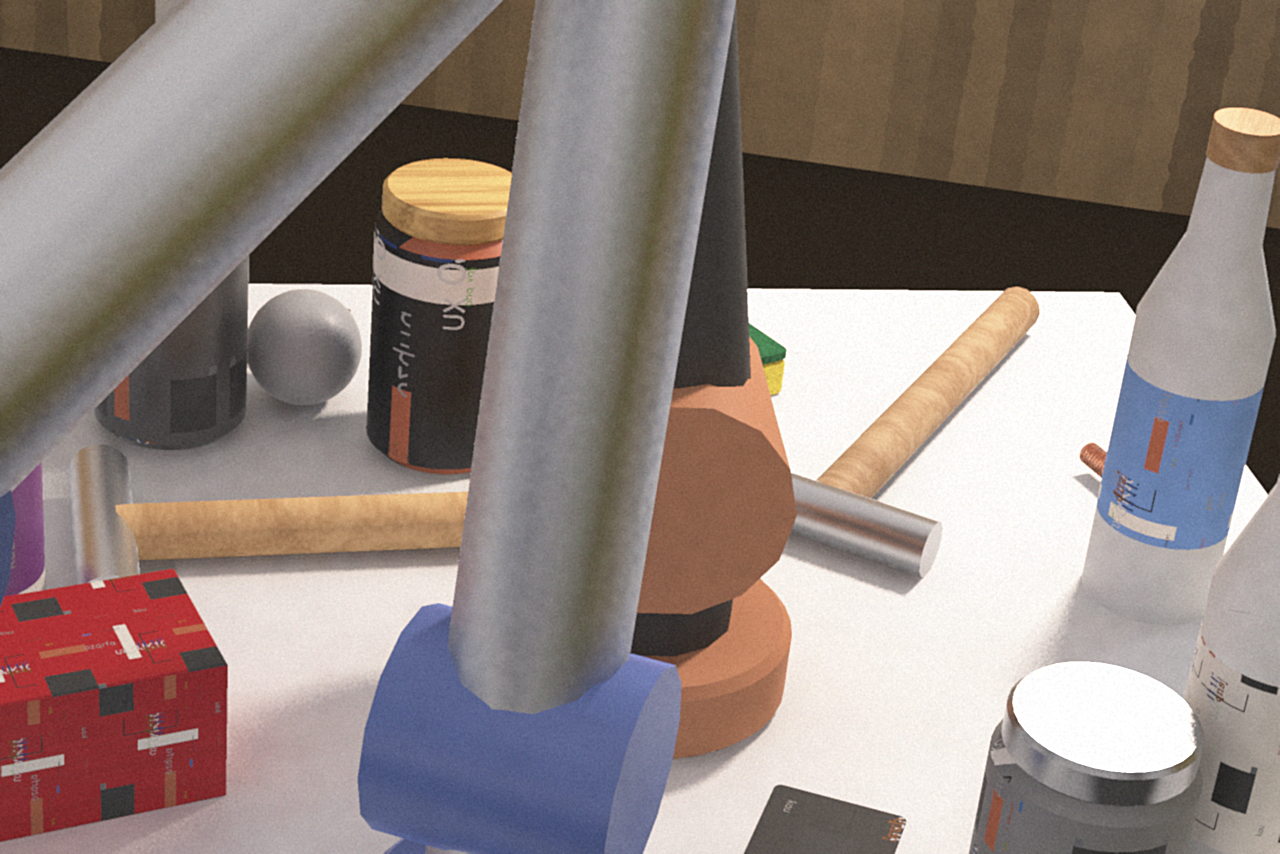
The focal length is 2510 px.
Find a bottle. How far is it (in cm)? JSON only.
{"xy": [1190, 392], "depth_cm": 107.2}
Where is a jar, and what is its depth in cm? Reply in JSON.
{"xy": [1090, 766], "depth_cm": 85.6}
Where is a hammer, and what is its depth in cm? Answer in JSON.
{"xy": [896, 438], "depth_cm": 121.1}
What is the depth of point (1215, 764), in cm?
90.8
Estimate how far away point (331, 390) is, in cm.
121.6
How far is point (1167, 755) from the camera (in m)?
0.86
